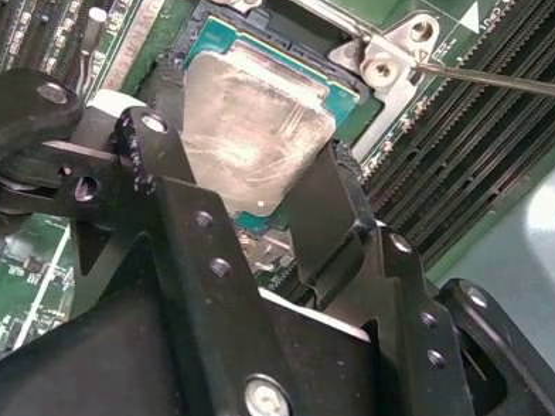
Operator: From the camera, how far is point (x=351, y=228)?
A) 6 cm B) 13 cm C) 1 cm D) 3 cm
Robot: B)
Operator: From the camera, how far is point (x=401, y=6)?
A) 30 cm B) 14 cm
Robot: B)
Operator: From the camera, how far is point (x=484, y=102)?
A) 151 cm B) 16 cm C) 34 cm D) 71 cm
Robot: B)
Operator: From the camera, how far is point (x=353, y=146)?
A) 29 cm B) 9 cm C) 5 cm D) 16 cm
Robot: D)
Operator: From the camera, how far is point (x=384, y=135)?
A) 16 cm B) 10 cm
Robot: A)
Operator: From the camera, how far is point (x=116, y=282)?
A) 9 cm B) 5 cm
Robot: A)
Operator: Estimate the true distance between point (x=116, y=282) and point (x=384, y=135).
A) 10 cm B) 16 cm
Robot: A)
